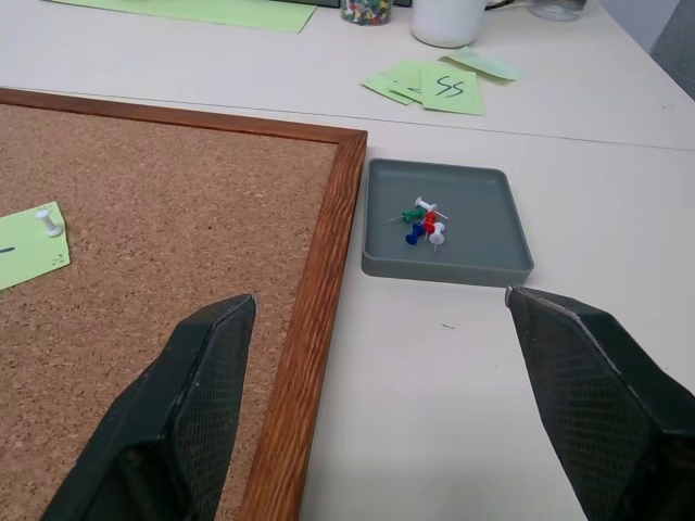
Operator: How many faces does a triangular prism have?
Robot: Five faces
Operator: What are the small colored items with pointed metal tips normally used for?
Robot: They are normally used for fastening paper to a board or wall.
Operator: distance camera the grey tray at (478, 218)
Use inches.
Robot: 9.9 inches
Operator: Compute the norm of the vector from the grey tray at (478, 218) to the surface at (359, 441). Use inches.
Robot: 5.9 inches
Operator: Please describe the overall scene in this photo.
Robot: A wood-framed cork board lies on a white surface beside a shallow grey tray holding several push pins. Light green paper notes are pinned to the board and scattered on the surface, with a few containers partly visible at the top. Two dark gripper fingers extend into view from the bottom of the photo.
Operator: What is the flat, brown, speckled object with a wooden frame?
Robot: A cork board
